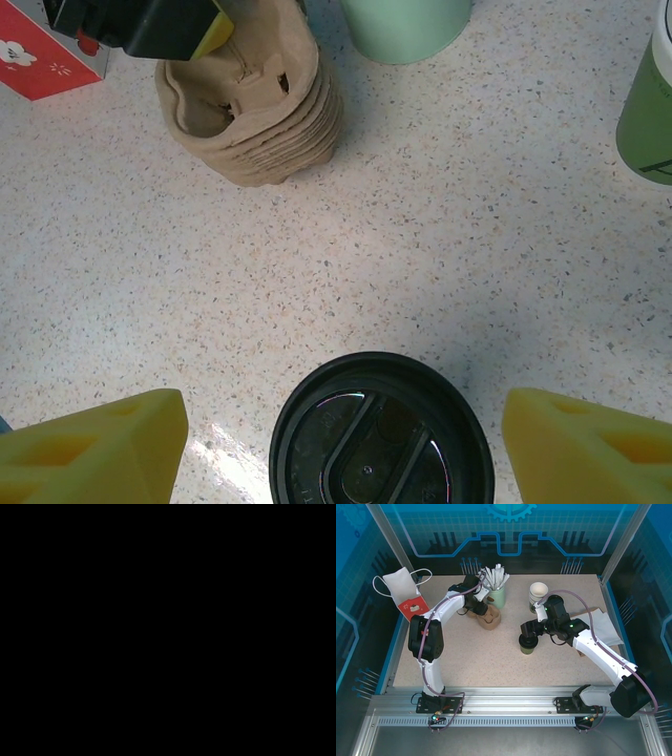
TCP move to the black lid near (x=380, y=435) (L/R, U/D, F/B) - Right by 1.4 cm, down by 5.5 cm and forward by 3.9 cm
